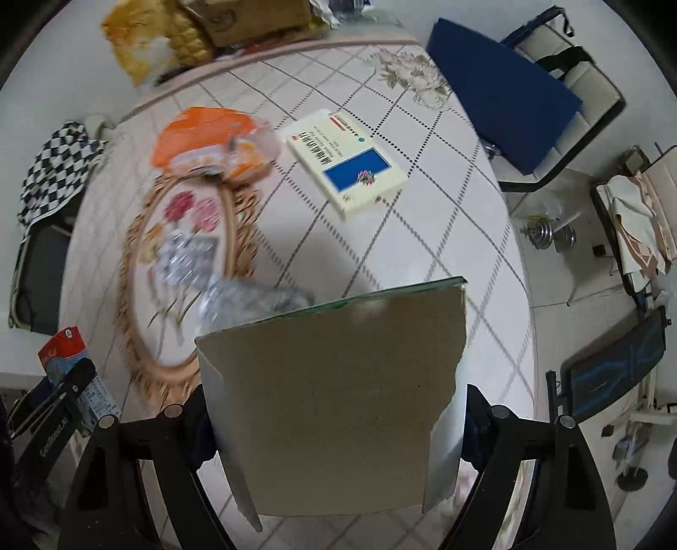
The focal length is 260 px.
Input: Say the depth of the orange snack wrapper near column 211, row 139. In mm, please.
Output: 210 mm, roughly.
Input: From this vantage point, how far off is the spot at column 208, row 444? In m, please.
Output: 0.072 m.
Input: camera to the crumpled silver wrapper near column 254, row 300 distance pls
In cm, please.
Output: Close to 21.6 cm.
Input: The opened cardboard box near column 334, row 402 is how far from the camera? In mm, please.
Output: That's 72 mm.
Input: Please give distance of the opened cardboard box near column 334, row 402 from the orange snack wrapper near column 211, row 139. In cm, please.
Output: Best guess: 26.0 cm.
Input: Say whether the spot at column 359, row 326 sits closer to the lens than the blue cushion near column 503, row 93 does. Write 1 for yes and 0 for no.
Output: 1
